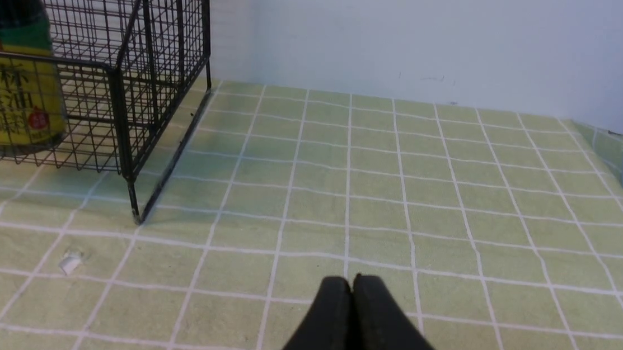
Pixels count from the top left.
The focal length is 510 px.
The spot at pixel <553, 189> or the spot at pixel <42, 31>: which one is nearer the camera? The spot at pixel <42, 31>.
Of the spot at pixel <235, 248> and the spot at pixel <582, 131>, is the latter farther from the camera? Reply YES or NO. YES.
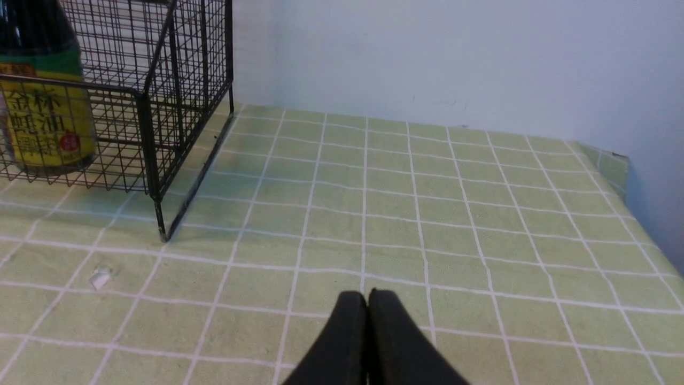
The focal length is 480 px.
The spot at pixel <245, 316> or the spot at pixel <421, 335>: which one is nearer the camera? The spot at pixel <421, 335>.
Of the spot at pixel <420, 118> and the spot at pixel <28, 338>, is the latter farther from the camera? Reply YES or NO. NO.
